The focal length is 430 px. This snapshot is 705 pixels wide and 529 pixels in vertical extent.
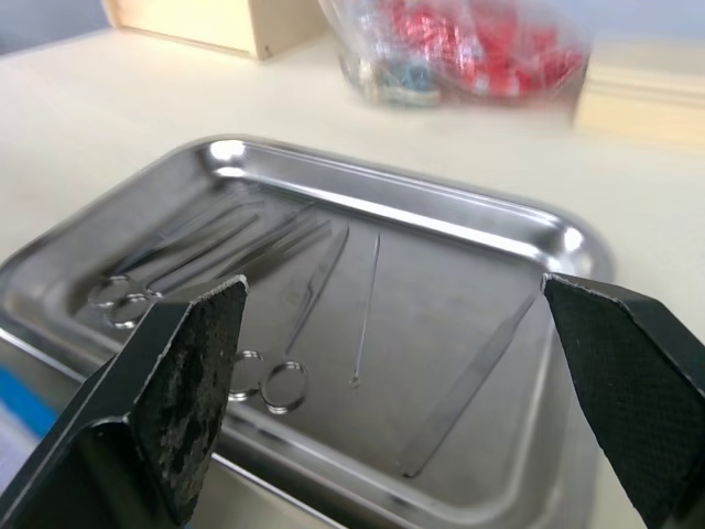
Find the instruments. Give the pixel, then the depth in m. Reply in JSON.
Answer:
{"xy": [264, 257], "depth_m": 0.270}

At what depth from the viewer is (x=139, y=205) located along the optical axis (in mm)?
283

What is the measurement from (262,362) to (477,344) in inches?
4.26

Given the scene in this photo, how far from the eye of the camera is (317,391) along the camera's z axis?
0.199 meters

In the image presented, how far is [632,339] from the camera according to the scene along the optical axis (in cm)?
7.0

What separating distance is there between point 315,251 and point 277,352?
0.257 feet

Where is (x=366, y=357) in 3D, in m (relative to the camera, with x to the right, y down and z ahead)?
(0.006, 0.049, 0.215)

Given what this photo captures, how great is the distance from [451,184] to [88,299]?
0.221 m

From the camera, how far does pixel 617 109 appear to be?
364mm

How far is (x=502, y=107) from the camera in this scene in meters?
0.430

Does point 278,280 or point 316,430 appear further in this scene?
point 278,280

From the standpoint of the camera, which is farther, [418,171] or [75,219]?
[418,171]

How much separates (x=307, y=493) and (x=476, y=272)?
156mm

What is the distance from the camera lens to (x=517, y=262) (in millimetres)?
264

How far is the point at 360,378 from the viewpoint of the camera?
0.675ft

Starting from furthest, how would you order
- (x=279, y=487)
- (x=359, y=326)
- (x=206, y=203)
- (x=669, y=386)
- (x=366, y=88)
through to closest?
(x=366, y=88)
(x=206, y=203)
(x=359, y=326)
(x=279, y=487)
(x=669, y=386)

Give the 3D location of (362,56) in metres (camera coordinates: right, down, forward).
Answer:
(0.009, -0.199, 0.429)

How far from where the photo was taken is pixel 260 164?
324 millimetres
